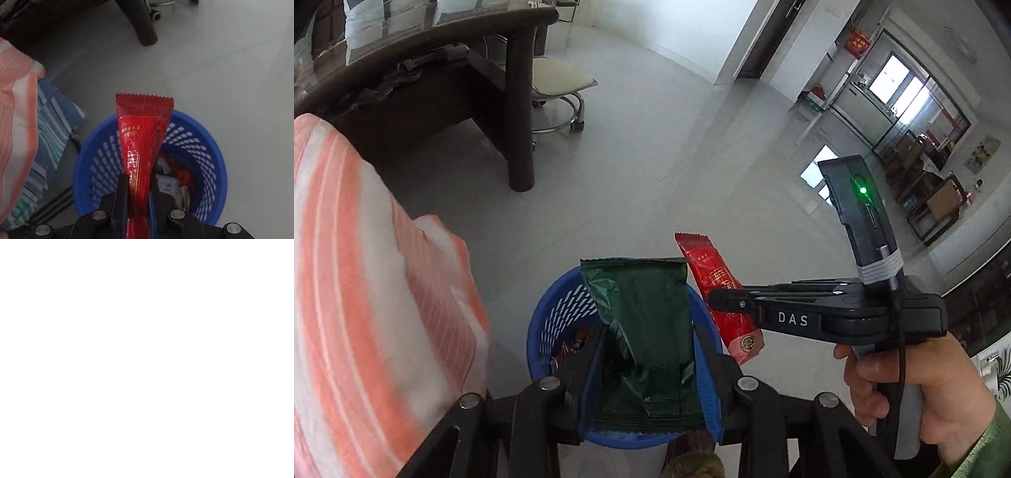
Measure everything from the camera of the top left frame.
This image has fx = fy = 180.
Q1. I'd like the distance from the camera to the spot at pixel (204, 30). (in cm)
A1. The depth is 65.1 centimeters.

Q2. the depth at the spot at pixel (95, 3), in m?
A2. That's 0.698 meters.

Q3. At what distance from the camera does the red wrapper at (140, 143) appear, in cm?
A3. The depth is 11.6 centimeters.

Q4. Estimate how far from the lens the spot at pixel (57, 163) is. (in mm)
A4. Roughly 423 millimeters.

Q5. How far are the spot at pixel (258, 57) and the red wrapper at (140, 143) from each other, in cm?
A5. Looks like 65.9 centimeters.

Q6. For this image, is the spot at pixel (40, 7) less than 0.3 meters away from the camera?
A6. no

